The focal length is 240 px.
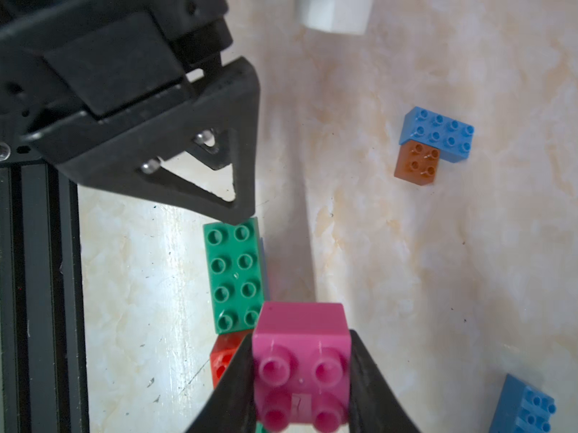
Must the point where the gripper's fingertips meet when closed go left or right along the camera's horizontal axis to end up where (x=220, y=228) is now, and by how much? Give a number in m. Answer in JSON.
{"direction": "left", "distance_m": 0.047}

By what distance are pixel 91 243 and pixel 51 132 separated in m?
0.20

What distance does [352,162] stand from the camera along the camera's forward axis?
0.24m

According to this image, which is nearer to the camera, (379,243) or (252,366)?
(252,366)

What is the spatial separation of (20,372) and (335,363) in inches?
11.33

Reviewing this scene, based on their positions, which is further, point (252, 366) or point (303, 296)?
point (303, 296)

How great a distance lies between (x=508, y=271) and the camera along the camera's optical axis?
241mm

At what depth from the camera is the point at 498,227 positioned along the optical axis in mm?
243

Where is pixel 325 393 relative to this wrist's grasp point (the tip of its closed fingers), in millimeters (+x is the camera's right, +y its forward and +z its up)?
(6, -16, -6)

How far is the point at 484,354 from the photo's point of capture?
0.772 feet

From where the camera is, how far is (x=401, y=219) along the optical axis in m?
0.24

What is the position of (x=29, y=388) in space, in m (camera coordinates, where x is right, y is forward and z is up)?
(-0.213, 0.218, -0.132)

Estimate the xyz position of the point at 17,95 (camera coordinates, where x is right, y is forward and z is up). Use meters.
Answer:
(-0.067, 0.064, 0.028)

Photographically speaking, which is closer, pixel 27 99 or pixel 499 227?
pixel 27 99

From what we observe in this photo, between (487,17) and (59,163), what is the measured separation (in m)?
0.39

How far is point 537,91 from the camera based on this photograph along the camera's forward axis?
9.91 inches

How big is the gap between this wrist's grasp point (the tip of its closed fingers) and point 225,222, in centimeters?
7.3

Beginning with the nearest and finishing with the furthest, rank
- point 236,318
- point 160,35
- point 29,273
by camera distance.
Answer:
point 160,35 → point 236,318 → point 29,273

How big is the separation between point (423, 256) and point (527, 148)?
165 millimetres

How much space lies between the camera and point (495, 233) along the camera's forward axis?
0.795 feet

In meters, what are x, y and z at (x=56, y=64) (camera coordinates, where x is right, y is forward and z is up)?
(-0.055, 0.061, 0.034)

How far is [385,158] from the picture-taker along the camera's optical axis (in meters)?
0.24

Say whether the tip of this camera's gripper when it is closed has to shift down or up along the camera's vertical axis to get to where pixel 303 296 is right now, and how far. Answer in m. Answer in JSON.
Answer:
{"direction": "down", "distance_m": 0.022}

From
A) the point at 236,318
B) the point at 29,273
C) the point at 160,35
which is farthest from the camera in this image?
the point at 29,273

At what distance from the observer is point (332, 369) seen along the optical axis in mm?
79

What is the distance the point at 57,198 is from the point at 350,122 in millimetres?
279

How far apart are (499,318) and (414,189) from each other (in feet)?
0.49
